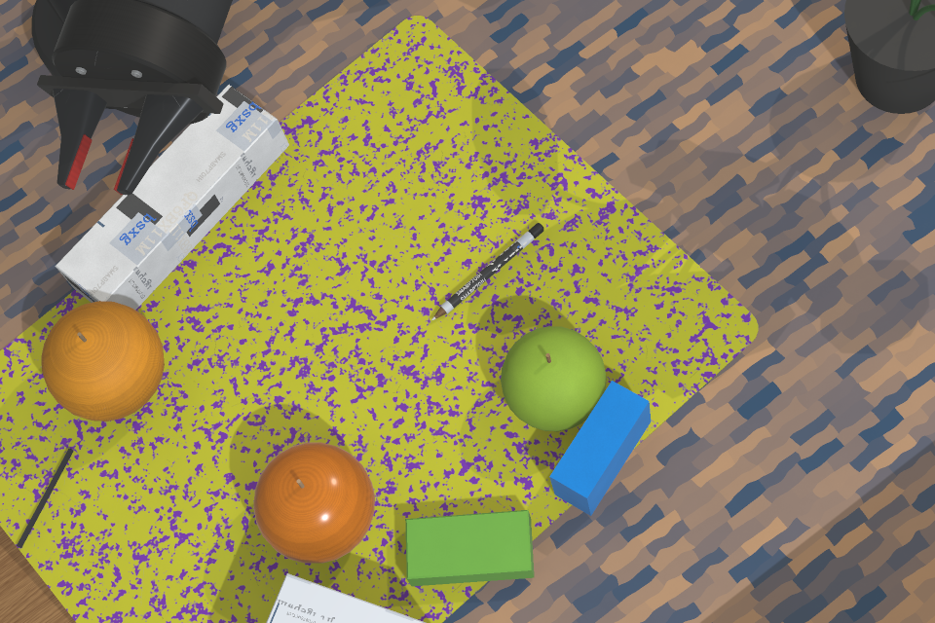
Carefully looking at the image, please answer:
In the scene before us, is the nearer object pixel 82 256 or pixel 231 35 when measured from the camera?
pixel 82 256

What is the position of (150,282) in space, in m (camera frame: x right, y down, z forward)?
(-0.216, -0.020, 1.152)

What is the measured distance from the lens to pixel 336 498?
3.341 feet

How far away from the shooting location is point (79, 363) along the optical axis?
1.069 m

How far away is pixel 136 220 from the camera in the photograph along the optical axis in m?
1.141

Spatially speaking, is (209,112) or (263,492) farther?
(263,492)

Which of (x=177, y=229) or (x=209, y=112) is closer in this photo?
(x=209, y=112)

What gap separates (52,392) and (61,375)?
0.077 feet

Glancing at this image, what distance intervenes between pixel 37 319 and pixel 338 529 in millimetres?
292

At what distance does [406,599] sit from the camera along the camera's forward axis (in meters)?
1.054

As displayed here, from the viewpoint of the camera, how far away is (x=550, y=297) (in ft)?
3.681

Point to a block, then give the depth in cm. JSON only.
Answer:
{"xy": [469, 548], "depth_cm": 104.0}

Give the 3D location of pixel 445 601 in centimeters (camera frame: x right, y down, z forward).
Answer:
(-1.4, 18.0, 105.0)

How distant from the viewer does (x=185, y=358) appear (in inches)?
44.85

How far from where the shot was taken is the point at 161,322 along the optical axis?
1152mm

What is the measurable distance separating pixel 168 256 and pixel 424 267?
17.4cm

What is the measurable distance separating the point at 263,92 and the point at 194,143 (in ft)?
0.266

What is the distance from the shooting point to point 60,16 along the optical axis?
118.0 cm
